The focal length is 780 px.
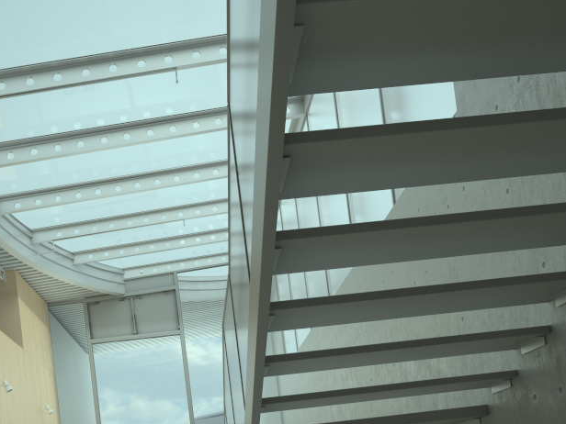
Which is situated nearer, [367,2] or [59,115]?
[367,2]

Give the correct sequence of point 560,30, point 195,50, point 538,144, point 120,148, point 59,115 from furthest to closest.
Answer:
1. point 120,148
2. point 59,115
3. point 195,50
4. point 538,144
5. point 560,30

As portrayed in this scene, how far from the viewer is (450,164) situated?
3.09 metres

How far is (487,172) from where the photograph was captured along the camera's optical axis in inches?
127

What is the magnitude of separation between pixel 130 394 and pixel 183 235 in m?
3.58

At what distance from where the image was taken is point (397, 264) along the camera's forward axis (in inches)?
274

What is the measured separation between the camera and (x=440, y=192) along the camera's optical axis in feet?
19.1

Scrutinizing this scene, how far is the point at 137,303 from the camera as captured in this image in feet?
55.6

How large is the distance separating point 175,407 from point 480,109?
1251 cm

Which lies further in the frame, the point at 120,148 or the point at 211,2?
the point at 120,148

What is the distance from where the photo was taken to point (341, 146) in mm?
2797

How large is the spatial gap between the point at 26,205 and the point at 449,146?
10164 mm

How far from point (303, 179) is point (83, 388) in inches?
564

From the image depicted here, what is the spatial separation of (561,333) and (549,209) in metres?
1.02

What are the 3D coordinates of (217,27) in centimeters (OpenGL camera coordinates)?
(-70, 183, -914)

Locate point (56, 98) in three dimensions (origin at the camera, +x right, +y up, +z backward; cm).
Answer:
(-262, 125, -972)

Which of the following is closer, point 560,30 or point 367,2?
point 367,2

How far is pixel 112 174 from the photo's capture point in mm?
12175

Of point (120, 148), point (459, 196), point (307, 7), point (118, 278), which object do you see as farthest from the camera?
point (118, 278)

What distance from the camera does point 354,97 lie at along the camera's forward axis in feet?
27.6

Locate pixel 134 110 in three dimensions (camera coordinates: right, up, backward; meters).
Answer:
(-1.84, 1.19, -10.43)

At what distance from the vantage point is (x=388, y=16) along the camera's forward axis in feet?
8.00

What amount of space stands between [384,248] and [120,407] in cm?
1380
